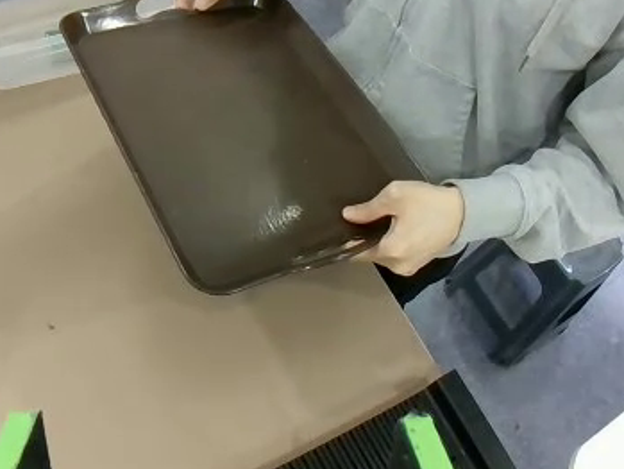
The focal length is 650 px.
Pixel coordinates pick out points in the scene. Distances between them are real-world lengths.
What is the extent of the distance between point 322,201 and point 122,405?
315 mm

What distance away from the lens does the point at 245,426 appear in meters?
0.693

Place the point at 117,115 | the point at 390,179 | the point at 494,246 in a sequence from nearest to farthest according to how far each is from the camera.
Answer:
the point at 117,115 → the point at 390,179 → the point at 494,246

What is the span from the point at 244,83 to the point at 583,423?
5.054 feet

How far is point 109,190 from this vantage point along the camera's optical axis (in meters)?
0.820

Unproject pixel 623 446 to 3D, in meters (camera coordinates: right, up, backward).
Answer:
(0.435, -0.280, -0.776)

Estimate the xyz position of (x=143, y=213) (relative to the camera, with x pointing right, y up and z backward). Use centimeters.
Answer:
(-21.8, 2.7, -81.4)

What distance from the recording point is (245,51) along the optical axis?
755mm

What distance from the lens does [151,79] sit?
27.00 inches

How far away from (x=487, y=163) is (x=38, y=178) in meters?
0.579

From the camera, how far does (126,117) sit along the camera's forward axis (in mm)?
648

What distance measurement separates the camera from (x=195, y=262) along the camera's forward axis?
1.900ft

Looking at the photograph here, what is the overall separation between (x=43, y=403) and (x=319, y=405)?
0.316 meters

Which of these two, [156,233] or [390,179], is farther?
[156,233]

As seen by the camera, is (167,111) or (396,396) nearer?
(167,111)

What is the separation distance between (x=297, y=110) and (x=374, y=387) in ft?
1.104

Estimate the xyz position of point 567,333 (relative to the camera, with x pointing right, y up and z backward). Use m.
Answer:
(0.811, -0.301, -1.896)

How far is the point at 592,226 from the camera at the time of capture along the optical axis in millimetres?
659

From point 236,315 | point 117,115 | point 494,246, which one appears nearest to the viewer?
point 117,115

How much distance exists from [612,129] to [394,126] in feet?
0.876

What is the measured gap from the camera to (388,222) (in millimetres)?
647

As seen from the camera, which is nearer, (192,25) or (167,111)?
(167,111)

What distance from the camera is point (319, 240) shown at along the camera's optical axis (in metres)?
0.629
